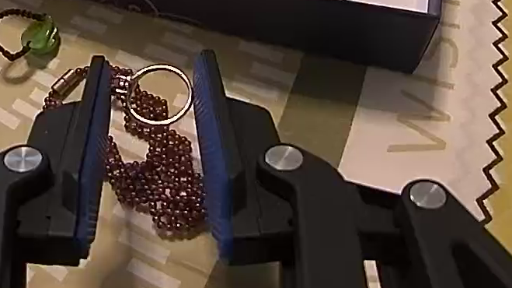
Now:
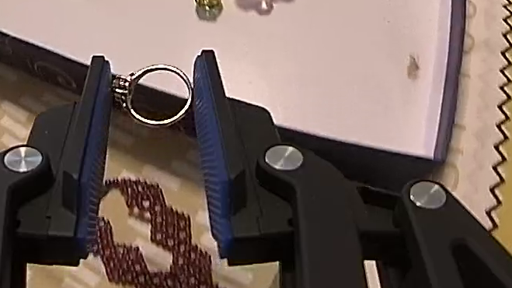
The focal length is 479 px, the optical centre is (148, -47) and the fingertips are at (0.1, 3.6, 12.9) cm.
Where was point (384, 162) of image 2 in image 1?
[375, 18]
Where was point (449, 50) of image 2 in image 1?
out of view
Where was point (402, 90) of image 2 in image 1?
out of view
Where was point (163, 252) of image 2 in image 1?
[138, 141]
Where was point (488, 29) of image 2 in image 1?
out of view
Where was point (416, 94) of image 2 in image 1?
out of view
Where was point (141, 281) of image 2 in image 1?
[115, 174]
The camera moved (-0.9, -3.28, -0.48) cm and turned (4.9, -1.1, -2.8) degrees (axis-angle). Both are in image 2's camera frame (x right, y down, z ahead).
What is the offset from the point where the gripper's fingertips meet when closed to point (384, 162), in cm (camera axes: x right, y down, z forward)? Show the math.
Match in image 1: (375, 18)
Lens distortion: too large to triangulate
Depth ~ 13.1 cm
Right of the camera ~ 7.7 cm
Down from the camera ~ 6.8 cm
From the fingertips = (right, down, depth) - fingertips = (7.7, 6.8, 13.1) - (0.1, 3.6, 12.9) = (7.6, 3.2, 0.2) cm
Would closing now pinch that exact spot? no
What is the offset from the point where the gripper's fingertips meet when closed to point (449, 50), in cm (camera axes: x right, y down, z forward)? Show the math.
Match in image 1: out of view, so can't triangulate
Depth ~ 16.2 cm
Right of the camera ~ 12.1 cm
Down from the camera ~ 3.9 cm
From the fingertips = (right, down, depth) - fingertips = (12.1, 3.9, 16.2) - (0.1, 3.6, 12.9) = (12.0, 0.3, 3.3) cm
Would closing now pinch that exact spot? no
